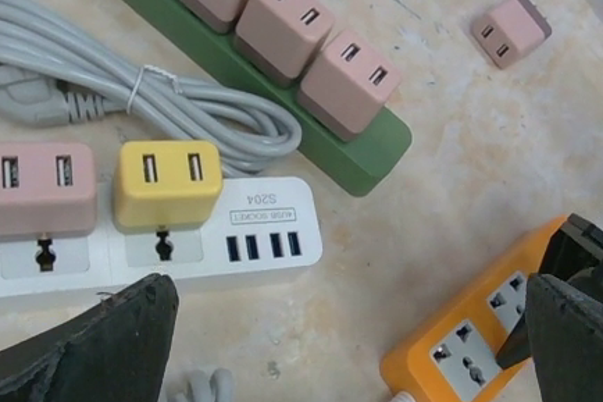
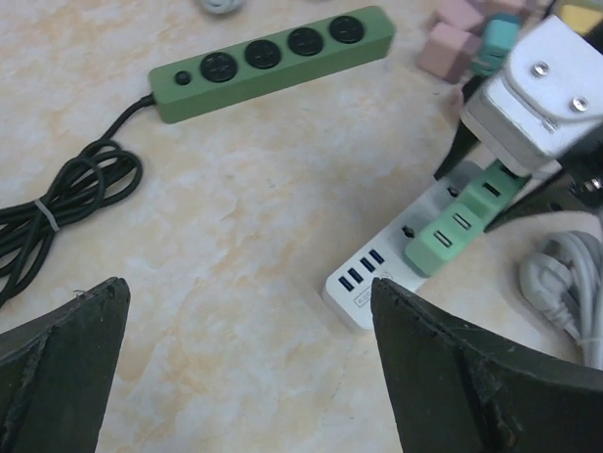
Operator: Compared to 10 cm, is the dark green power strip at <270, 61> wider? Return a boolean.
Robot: false
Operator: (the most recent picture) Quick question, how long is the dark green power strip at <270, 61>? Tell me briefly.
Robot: Along its longest axis, the dark green power strip at <270, 61> measures 24.7 cm.
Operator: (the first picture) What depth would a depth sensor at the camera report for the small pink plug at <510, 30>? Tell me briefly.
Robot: The camera sees the small pink plug at <510, 30> at a depth of 43.4 cm.
